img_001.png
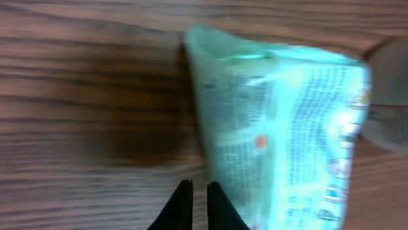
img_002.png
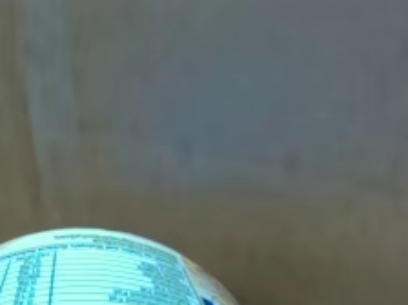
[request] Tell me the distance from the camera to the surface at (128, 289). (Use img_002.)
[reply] Looks like 0.083 m.
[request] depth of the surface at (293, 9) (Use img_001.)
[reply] About 0.108 m from the camera.
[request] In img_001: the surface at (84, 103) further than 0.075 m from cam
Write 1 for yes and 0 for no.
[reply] 1
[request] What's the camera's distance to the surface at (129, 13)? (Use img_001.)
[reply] Roughly 0.091 m from the viewpoint.
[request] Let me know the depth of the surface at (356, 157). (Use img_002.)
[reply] The camera is 0.154 m from the surface at (356, 157).
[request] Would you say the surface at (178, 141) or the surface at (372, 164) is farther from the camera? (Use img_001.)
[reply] The surface at (372, 164) is further away.
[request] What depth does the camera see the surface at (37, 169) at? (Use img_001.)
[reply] About 0.096 m from the camera.
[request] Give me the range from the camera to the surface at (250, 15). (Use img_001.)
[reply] Close to 0.103 m.
